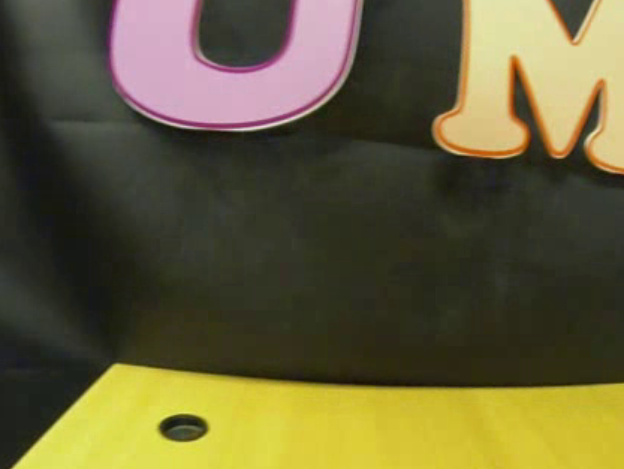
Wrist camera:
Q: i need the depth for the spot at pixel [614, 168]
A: Maybe 51.1 cm.
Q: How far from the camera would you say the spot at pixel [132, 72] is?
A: Somewhere near 46.0 cm.
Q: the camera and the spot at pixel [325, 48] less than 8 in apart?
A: No.
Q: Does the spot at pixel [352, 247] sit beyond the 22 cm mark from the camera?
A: Yes.
